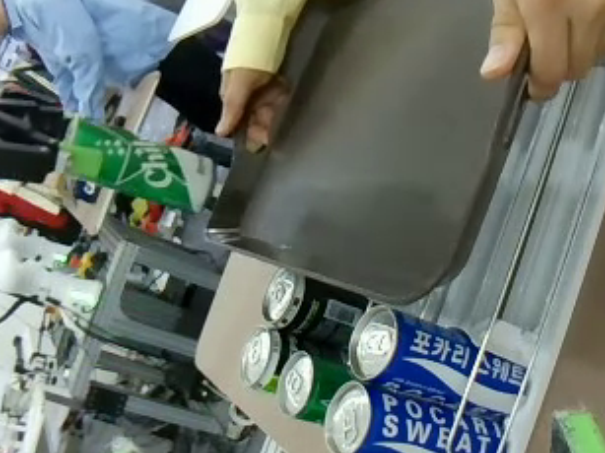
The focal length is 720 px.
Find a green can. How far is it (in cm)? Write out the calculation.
Location: (312, 379)
Endpoints: (295, 418), (325, 358)
Apparent span = sqrt((325 - 295)**2 + (418 - 358)**2) = 67 px
Actual span ~ 5.1 cm
Distance from the camera = focal length * actual span / apparent span = 720 * 5.1 / 67 = 54.8 cm
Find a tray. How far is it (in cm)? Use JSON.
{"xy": [369, 192], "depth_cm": 52.8}
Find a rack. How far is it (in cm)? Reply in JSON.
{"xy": [513, 296], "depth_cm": 58.1}
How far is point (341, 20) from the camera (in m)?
0.696
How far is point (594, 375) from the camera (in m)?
0.498
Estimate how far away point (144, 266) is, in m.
2.717
